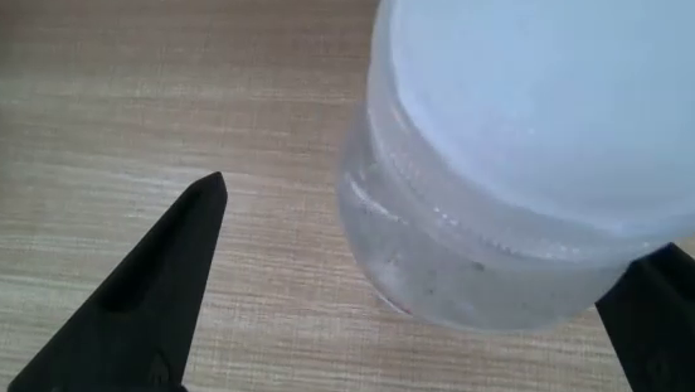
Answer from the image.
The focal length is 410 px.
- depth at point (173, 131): 0.252 meters.
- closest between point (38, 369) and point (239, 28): Point (38, 369).
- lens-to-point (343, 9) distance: 0.275 meters.
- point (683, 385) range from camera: 0.070 meters.
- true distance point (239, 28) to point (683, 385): 0.282 meters.
